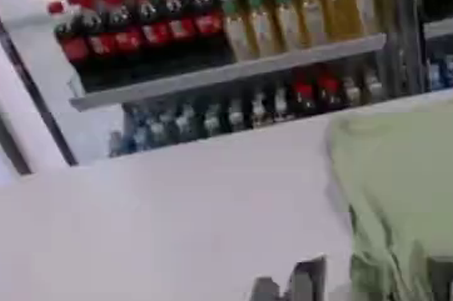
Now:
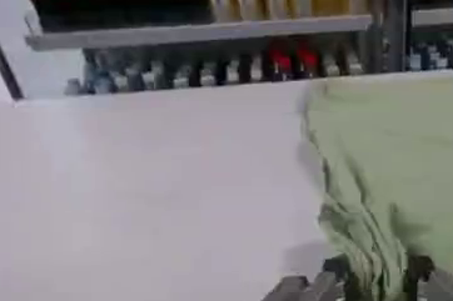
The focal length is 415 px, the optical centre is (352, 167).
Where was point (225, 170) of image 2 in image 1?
[260, 215]
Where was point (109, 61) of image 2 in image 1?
[145, 110]
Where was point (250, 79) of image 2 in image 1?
[275, 111]
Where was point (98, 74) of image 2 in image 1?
[136, 123]
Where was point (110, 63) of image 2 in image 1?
[146, 111]
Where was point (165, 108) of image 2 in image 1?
[200, 159]
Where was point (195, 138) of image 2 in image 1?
[230, 185]
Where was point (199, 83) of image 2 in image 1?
[228, 121]
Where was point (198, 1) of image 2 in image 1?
[219, 45]
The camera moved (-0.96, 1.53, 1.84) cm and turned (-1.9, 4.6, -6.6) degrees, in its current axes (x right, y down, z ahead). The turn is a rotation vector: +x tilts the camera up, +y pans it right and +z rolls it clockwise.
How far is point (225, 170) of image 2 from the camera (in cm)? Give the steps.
Match in image 1: (260, 215)
Lens distortion: small
With the camera's turn undone = (260, 215) rotated by (1.9, -4.6, 6.6) degrees = (220, 189)
Disparity in y = 189 - 170 = 19 px
Pixels from centre = 189 - 167 = 22 px
Depth = (focal length × move down - pixels from centre × move ahead) / disparity = (415 × 1.53 - 22 × 1.84) / 19 = (634.95 - 40.48) / 19 = 594.47 / 19 = 31.3 cm
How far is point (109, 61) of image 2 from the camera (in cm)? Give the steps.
Match in image 1: (145, 110)
Lens distortion: small
With the camera's turn undone = (145, 110) rotated by (1.9, -4.6, 6.6) degrees = (109, 66)
Disparity in y = 66 - 61 = 5 px, too small to triangulate
Depth ≈ 126.7 cm
